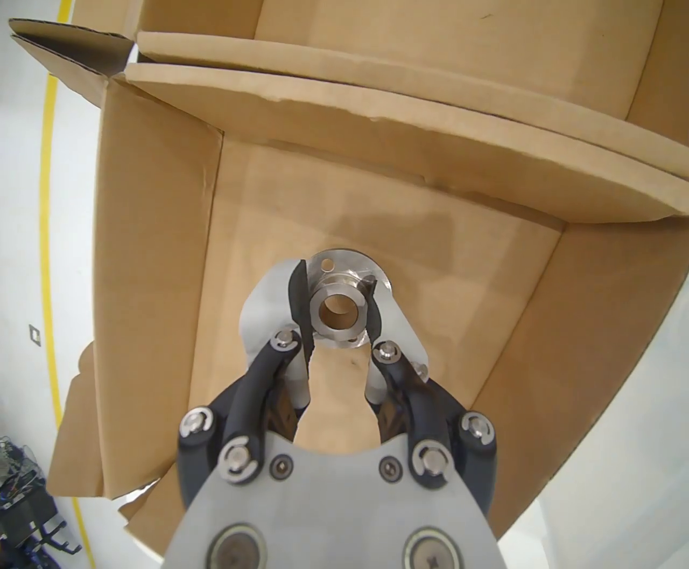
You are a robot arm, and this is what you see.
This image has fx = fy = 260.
How far from the camera would you say the flanged metal bushing @ (x=337, y=288) is? -> 12.7 cm
Depth reading at pixel (x=397, y=426)? -> 7.5 cm
Calculate the distance from pixel (x=243, y=157) to the flanged metal bushing @ (x=337, y=288). -> 10.8 cm
What's the depth of pixel (x=133, y=444) in this frame? -> 19.5 cm
Which sits further from the lens, pixel (x=138, y=437) or pixel (x=243, y=157)? -> pixel (x=138, y=437)
Measure how far pixel (x=544, y=464) and pixel (x=397, y=426) are from each other. -> 6.8 cm
